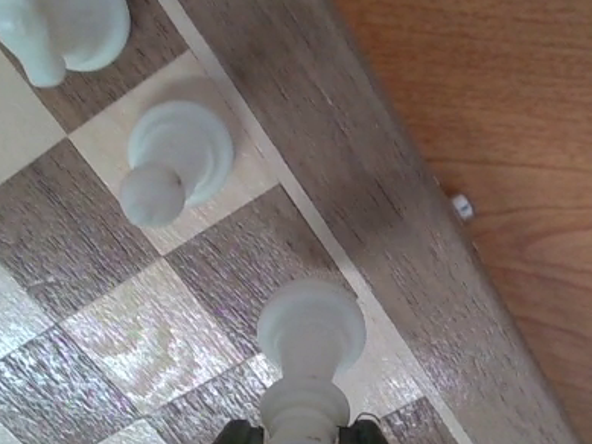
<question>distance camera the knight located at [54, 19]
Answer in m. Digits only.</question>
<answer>0.087</answer>
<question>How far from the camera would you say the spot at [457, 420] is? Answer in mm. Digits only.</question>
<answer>141</answer>
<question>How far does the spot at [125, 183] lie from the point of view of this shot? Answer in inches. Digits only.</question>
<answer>3.5</answer>
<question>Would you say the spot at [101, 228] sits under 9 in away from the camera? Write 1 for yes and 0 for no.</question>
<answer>1</answer>
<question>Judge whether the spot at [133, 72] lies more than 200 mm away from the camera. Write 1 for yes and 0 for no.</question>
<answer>0</answer>
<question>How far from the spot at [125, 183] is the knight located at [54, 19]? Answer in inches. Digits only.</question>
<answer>1.0</answer>
